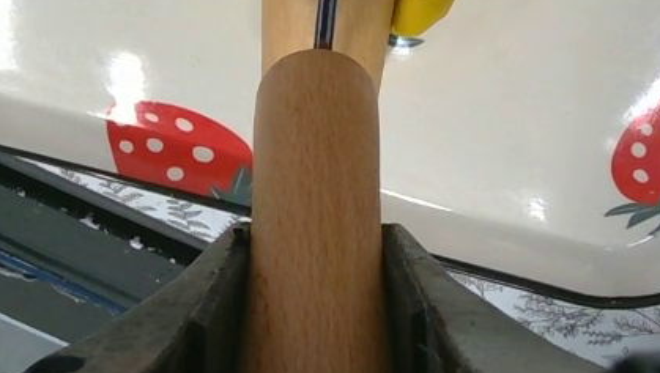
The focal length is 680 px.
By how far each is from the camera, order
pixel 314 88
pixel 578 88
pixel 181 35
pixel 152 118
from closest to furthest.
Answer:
1. pixel 314 88
2. pixel 578 88
3. pixel 181 35
4. pixel 152 118

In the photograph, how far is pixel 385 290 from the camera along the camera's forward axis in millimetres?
126

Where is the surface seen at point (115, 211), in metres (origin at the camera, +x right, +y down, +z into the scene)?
(-0.108, 0.012, 0.343)

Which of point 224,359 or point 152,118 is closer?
point 224,359

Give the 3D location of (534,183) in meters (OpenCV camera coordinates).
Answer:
(0.081, -0.002, 0.272)

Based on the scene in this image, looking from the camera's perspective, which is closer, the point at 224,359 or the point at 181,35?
the point at 224,359

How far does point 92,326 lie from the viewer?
1.347ft

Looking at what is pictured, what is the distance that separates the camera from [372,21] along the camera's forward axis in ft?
0.608

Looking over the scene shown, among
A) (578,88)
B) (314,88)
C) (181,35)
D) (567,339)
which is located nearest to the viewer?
(314,88)

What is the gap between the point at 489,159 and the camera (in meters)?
0.269

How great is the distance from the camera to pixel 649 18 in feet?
0.713

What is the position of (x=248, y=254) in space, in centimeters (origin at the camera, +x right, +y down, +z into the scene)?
(-1.6, 1.3, 13.0)

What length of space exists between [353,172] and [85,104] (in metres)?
0.203

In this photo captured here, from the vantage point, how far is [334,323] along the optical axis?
11.4 centimetres

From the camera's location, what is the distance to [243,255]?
12.9cm

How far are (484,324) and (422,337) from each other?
0.011 meters

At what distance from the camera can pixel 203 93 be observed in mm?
279

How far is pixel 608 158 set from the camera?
0.840 feet

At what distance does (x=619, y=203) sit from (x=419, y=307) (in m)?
0.198

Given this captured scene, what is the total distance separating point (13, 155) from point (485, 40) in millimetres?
230

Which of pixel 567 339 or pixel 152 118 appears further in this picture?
pixel 567 339

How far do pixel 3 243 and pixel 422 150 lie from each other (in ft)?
0.821

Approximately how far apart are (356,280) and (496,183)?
0.170m
